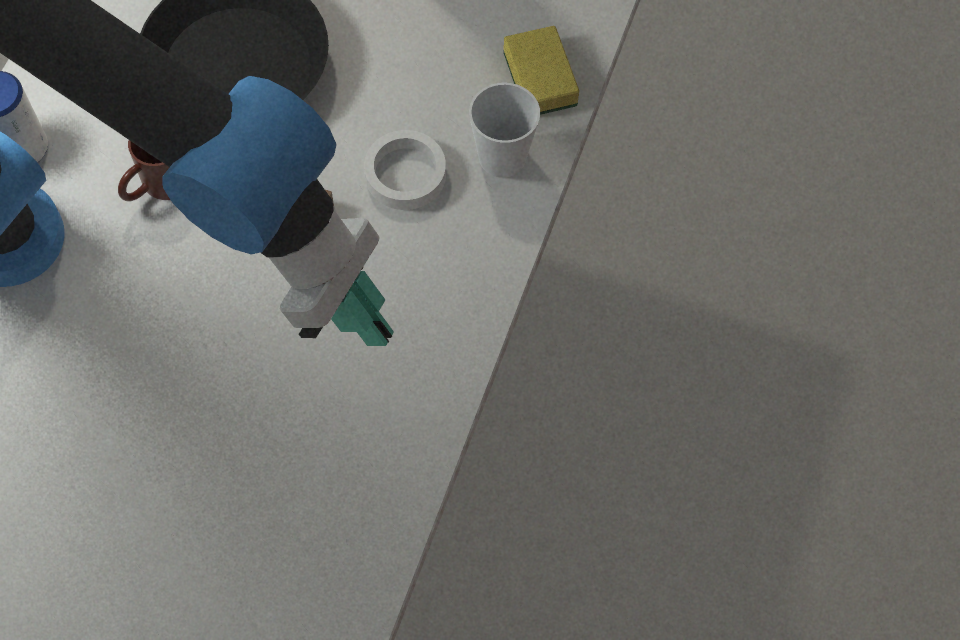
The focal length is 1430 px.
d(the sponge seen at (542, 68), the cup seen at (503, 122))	9 cm.
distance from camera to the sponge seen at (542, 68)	180 cm.
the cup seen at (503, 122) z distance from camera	176 cm.
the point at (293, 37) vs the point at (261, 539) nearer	The point at (261, 539).
